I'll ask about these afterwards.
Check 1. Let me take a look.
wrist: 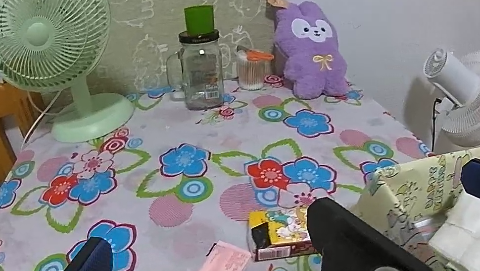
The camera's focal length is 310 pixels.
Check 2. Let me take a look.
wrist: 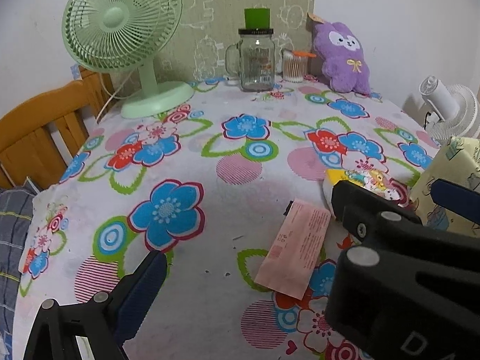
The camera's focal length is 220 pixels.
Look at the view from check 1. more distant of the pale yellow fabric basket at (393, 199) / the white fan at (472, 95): The white fan
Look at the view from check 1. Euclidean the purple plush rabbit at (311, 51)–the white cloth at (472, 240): 0.454 meters
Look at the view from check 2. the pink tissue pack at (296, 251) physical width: 0.039 meters
